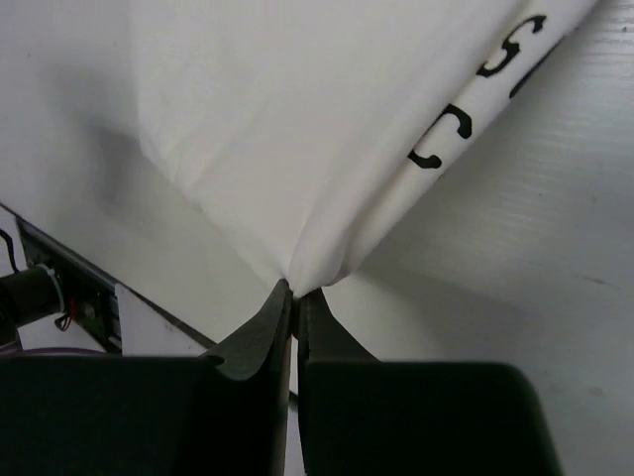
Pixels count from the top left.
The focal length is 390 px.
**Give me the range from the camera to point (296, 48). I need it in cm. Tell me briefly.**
The range from the camera to point (296, 48) is 19.4 cm.

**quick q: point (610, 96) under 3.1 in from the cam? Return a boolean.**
false

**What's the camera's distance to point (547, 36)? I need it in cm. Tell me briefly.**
Measured from the camera, point (547, 36) is 12.8 cm away.

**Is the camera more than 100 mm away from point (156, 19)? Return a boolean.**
true

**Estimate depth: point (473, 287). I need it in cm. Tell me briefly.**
From where the picture was taken, point (473, 287) is about 18.7 cm away.

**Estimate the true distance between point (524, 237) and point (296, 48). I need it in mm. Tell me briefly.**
The straight-line distance between point (524, 237) and point (296, 48) is 141 mm.

